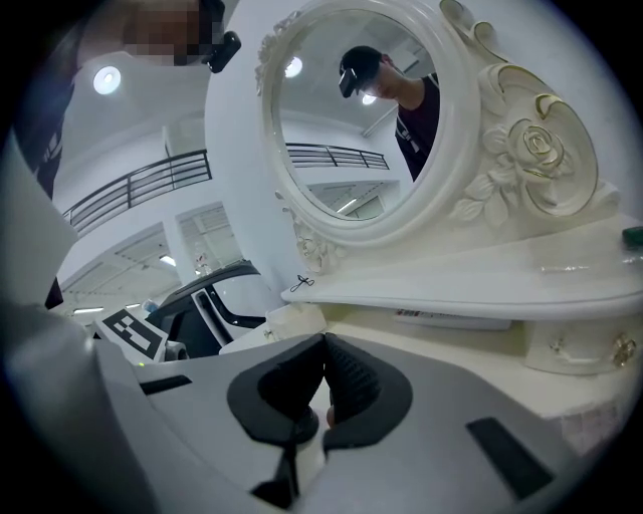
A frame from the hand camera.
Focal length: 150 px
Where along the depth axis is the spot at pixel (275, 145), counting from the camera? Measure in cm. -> About 43.5 cm.
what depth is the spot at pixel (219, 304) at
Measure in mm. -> Depth: 619 mm.
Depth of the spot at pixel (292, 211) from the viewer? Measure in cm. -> 47.2 cm or so.
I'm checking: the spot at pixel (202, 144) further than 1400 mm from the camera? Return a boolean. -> true
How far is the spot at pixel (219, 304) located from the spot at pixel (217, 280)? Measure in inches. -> They're about 4.6 in apart.
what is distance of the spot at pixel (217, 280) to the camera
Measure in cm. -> Somewhere near 64.4 cm.
